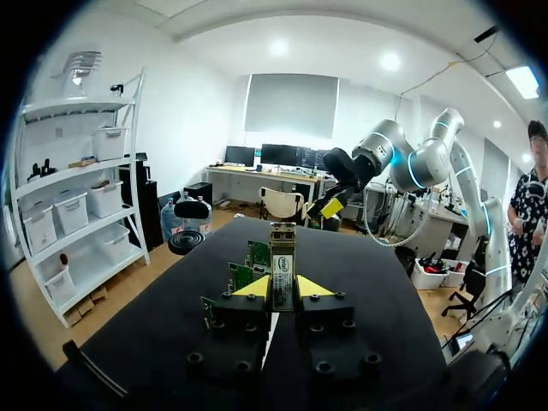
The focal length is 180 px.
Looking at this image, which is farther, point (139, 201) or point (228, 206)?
point (228, 206)

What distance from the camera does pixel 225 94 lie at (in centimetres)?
270.2

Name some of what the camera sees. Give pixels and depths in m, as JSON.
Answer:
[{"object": "silver module", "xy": [281, 272], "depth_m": 0.114}, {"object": "boards", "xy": [248, 261], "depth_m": 0.319}]

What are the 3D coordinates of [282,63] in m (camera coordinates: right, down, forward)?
(-0.005, -2.377, 2.233)

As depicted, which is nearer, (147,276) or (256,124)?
(147,276)

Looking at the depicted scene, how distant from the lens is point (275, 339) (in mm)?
263

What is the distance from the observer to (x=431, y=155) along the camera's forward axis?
11.54 inches

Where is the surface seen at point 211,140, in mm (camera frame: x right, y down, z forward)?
(-1204, -1159, 2720)

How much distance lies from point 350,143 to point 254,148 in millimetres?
1686

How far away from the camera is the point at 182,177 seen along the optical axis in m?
2.299

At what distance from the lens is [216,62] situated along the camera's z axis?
211.9 centimetres

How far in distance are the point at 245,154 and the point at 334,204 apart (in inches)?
122.27

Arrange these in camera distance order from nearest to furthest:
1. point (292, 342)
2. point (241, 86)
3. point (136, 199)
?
point (292, 342), point (136, 199), point (241, 86)

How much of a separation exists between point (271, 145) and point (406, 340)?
3.076 meters

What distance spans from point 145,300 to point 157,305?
0.124 feet

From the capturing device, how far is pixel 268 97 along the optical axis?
2.829m

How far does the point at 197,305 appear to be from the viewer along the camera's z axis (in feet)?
1.010

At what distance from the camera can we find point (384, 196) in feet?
7.564
